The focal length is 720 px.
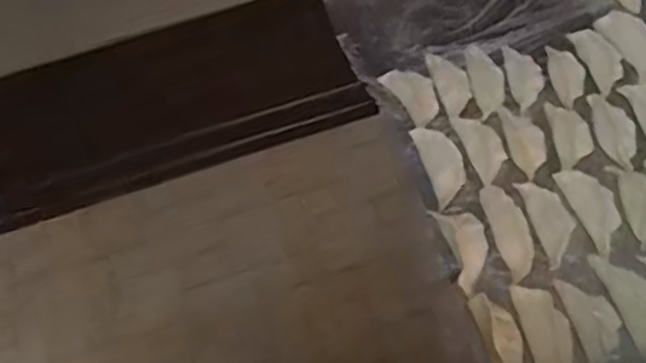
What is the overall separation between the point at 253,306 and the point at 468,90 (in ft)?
1.924

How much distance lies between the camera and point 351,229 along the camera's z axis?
3.730ft

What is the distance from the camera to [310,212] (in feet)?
3.820

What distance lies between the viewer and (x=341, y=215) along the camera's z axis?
115.2 centimetres

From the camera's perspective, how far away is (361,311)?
1.033 meters

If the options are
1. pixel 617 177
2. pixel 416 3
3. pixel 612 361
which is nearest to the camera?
pixel 612 361

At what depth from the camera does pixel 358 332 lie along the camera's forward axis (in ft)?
3.309

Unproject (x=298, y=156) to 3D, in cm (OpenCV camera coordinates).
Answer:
(-3.8, -4.2, 123.4)

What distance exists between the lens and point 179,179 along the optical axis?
4.032 feet

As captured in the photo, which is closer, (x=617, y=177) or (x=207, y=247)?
(x=617, y=177)

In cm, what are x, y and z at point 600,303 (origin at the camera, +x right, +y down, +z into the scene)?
(19.1, 8.4, 47.7)

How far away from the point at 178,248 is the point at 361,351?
1.047ft

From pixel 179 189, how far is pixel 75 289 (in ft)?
0.718

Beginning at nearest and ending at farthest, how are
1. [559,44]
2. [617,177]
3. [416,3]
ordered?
[617,177], [559,44], [416,3]

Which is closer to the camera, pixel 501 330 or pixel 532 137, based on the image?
pixel 501 330

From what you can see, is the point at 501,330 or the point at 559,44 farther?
the point at 559,44

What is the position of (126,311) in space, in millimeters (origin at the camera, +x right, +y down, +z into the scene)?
(-264, 178, 1058)

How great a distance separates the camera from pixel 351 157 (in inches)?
47.41

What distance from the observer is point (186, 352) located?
40.69 inches

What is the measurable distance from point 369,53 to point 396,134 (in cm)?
51.6

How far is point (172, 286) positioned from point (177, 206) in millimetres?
145

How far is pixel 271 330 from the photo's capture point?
1.042 m

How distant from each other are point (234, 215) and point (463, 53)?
2.039 ft
